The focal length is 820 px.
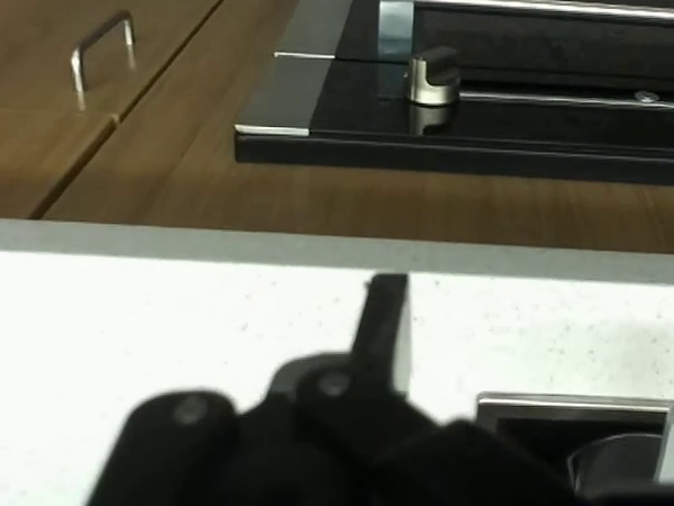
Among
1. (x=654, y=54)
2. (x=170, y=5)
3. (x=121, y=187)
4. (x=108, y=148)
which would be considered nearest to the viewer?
(x=121, y=187)

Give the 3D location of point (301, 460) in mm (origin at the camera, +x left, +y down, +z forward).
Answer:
(4, 28, 117)

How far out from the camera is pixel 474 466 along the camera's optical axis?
92 millimetres

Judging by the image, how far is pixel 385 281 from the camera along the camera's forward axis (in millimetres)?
149

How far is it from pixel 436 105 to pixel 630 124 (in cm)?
13.2

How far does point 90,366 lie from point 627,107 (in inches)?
14.84

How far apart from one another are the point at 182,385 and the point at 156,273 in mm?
64

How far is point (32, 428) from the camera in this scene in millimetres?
451

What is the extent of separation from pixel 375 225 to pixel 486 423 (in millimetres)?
122

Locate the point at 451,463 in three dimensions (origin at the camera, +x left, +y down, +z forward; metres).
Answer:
(-0.013, 0.023, 0.092)

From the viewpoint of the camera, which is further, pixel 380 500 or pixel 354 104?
pixel 354 104

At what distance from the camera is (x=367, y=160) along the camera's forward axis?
1.686ft

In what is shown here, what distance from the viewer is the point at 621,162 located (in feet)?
1.623

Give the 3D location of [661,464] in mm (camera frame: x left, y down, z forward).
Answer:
(-128, 84, 317)

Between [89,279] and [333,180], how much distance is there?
16.1 cm

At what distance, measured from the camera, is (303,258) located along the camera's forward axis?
0.390 meters

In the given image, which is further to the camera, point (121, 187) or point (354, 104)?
point (354, 104)

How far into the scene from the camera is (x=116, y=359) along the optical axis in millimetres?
421

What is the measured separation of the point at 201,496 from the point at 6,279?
12.98 inches

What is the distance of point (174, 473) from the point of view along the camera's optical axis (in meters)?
0.102

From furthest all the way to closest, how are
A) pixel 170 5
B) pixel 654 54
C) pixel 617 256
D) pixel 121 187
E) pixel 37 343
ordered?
pixel 170 5 > pixel 654 54 > pixel 121 187 > pixel 37 343 > pixel 617 256

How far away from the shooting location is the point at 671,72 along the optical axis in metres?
0.596

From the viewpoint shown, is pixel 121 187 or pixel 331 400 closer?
pixel 331 400
